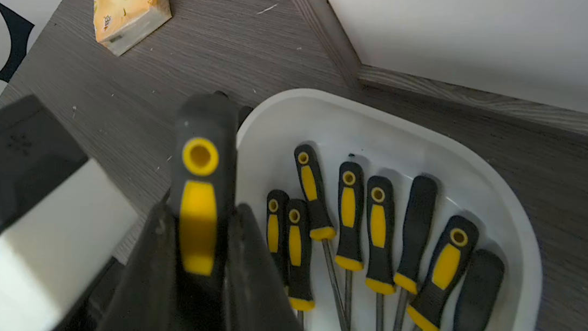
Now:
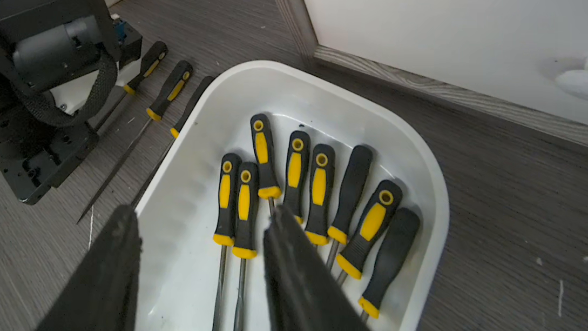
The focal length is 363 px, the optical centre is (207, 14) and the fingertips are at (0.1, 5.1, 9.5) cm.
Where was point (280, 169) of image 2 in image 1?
[332, 207]
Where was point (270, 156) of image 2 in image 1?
[320, 192]
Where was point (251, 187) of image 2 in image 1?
[301, 228]
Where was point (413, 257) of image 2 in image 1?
[501, 309]
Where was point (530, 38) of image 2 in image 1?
out of view
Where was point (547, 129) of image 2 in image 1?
out of view
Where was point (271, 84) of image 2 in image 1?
[312, 113]
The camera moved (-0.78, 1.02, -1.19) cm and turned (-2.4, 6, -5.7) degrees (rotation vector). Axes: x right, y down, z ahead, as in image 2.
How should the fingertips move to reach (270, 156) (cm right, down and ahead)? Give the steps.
In image 1: (320, 192)
Lens distortion: small, but non-square pixels can throw off triangulation
Estimated depth ≈ 28.0 cm
Right of the camera ≈ 4.9 cm
Down from the camera ≈ 10.2 cm
From the fingertips = (right, down, depth) − fingertips = (4.9, 10.2, 28.0) − (0.1, 5.1, 9.5) = (4.8, 5.1, 18.5) cm
Between the fingers? no
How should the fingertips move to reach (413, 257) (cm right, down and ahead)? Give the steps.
In image 1: (501, 309)
Lens distortion: small
With the camera's turn undone = (501, 309) rotated by (2.4, -6, 5.7) degrees = (409, 289)
Disparity in y = 289 − 257 = 32 px
Pixels from centre = 289 − 14 = 275 px
Depth = (focal length × move down − pixels from centre × move ahead) ÷ disparity = (363 × 1.02 − 275 × (-1.19)) ÷ 32 = (370.26 − (-327.25)) ÷ 32 = 697.51 ÷ 32 = 21.8 cm
Right of the camera ≈ 12.4 cm
Down from the camera ≈ 13.6 cm
From the fingertips = (right, down, depth) − fingertips = (12.4, 13.6, 21.8) − (0.1, 5.1, 9.5) = (12.3, 8.5, 12.3) cm
Between the fingers? no
